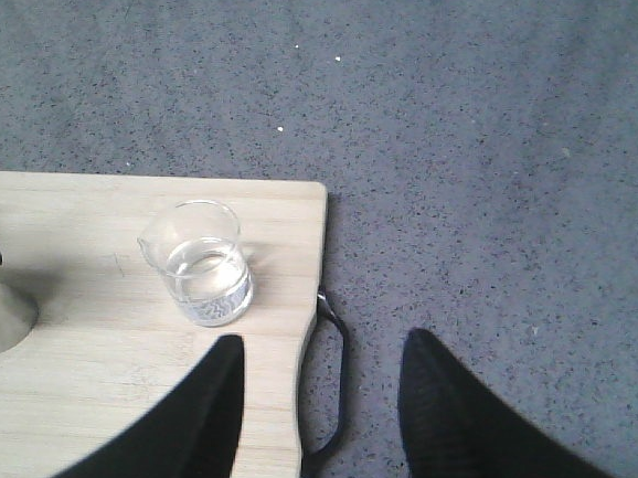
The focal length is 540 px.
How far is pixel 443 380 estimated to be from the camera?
0.303 ft

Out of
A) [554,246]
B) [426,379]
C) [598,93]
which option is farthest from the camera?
[598,93]

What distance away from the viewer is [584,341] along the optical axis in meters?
0.313

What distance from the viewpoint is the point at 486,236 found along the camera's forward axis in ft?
1.182

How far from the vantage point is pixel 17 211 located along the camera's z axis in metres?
0.370

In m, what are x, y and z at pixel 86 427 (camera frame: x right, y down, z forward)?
(-0.117, 0.095, 0.281)

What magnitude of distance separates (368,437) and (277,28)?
0.389 m

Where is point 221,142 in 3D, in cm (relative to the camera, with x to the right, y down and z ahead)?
(-7.7, -7.6, 42.7)

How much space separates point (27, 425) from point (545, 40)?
0.491 m

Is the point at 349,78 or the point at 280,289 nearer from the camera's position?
the point at 280,289

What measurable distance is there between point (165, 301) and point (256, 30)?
1.014ft

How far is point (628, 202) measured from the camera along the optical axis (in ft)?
1.217

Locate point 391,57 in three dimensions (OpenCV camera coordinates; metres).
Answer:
(0.065, -0.163, 0.481)

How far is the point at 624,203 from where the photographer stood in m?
0.371

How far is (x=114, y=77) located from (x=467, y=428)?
1.586ft

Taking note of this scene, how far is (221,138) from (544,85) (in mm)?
272

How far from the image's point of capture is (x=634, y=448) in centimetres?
27.8

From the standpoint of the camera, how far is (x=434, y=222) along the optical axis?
14.55 inches

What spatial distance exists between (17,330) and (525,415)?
0.927 feet

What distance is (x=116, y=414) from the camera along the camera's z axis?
11.17 inches

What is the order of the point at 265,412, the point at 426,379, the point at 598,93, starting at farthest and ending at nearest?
the point at 598,93
the point at 265,412
the point at 426,379

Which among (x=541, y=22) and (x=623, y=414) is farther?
(x=541, y=22)

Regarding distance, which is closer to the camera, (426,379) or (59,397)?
(426,379)
